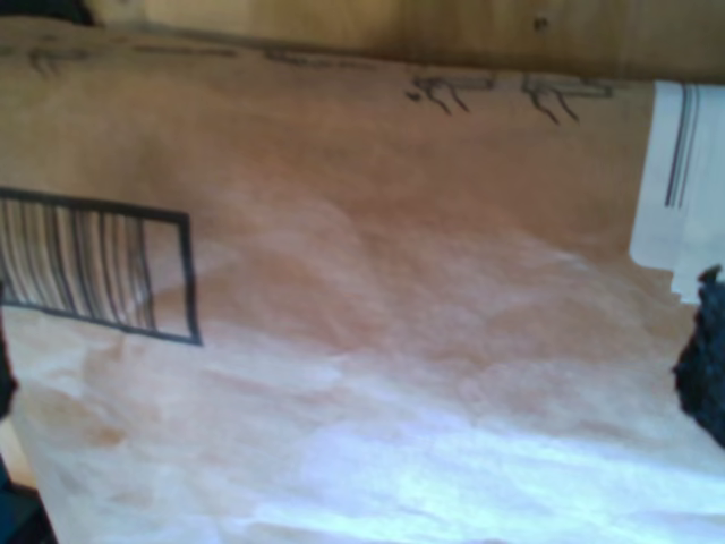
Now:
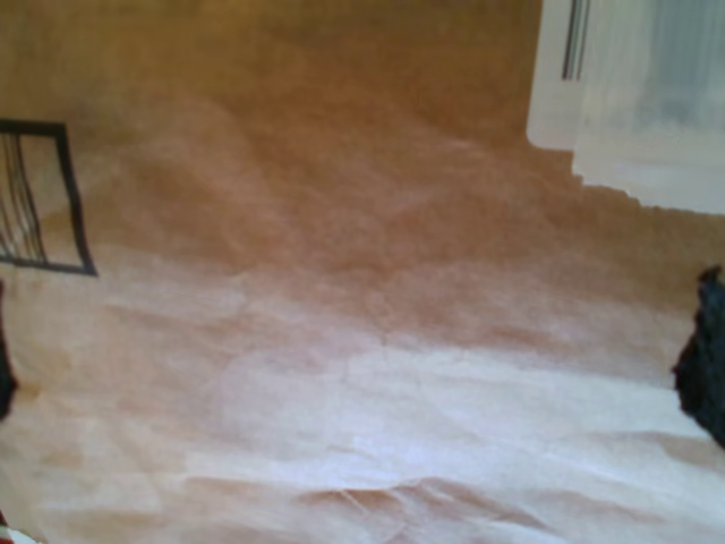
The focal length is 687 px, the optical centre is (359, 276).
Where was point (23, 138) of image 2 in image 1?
[146, 223]
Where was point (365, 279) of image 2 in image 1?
[462, 367]
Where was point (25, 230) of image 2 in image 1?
[138, 302]
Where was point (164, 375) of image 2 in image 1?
[250, 434]
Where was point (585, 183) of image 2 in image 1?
[682, 300]
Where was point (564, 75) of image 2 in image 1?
[667, 202]
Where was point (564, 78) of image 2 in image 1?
[667, 205]
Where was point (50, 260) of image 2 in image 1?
[159, 329]
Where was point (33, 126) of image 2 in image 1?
[157, 212]
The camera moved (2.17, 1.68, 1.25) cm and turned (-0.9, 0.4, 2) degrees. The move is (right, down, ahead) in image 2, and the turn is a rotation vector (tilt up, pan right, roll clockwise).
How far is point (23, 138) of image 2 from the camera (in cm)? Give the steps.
Same point in image 1: (146, 223)
Lens distortion: small
With the camera's turn undone = (146, 223) rotated by (0.9, -0.4, -2) degrees = (139, 220)
Disparity in x = 139 − 23 = 116 px
Pixels from centre = 139 − 359 = -220 px
Depth = (focal length × move right − pixels from centre × move ahead) ÷ disparity = (687 × 2.17 − (-220) × 1.25) ÷ 116 = (1490.79 − (-275)) ÷ 116 = 1765.79 ÷ 116 = 15.2 cm
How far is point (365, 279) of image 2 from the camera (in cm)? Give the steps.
Same point in image 1: (462, 367)
Lens distortion: small
With the camera's turn undone = (462, 367) rotated by (0.9, -0.4, -2) degrees = (460, 352)
Disparity in x = 460 − 365 = 95 px
Pixels from centre = 460 − 359 = 101 px
Depth = (focal length × move right − pixels from centre × move ahead) ÷ disparity = (687 × 2.17 − 101 × 1.25) ÷ 95 = (1490.79 − 126.25) ÷ 95 = 1364.54 ÷ 95 = 14.4 cm
